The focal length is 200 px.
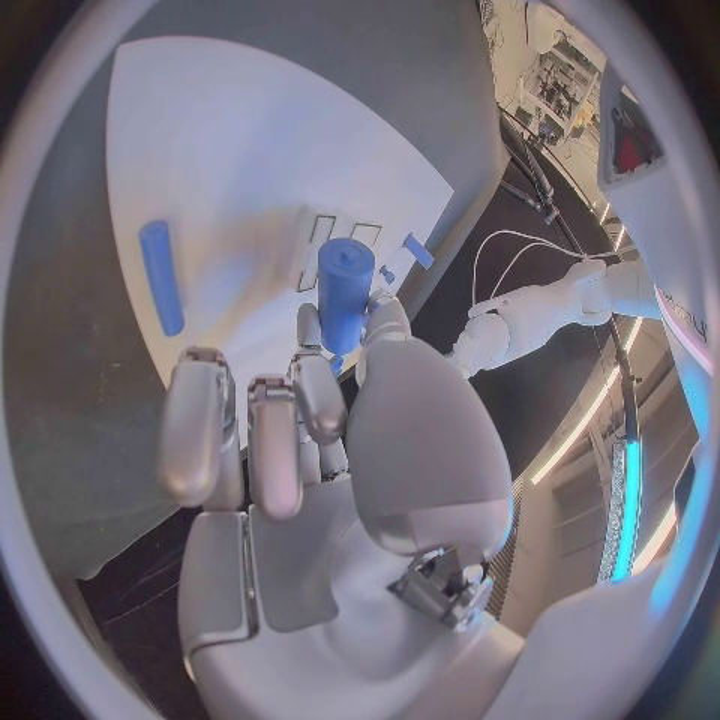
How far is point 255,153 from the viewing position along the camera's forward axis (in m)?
0.074

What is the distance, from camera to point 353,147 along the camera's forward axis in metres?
0.109

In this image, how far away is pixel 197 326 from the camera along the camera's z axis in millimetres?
111

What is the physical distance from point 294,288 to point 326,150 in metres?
0.093

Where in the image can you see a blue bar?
(161,276)

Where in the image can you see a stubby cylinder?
(345, 290)

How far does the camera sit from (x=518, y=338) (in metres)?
0.306

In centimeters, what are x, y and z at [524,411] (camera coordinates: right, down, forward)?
(83.8, 20.7, 76.5)

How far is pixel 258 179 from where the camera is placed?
3.33 inches

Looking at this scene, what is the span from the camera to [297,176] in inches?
3.91

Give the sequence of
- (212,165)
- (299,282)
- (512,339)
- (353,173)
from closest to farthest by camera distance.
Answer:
(212,165)
(353,173)
(299,282)
(512,339)

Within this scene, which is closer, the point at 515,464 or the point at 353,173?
the point at 353,173

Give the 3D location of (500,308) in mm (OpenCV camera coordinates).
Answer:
(288, -79, 328)

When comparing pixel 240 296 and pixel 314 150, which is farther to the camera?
pixel 240 296

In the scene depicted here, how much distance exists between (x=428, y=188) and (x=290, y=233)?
7.48 inches

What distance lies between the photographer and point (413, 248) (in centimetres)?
24.0

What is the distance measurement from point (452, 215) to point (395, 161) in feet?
0.863

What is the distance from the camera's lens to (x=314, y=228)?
12.5 centimetres

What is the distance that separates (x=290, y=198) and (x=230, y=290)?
0.061 metres
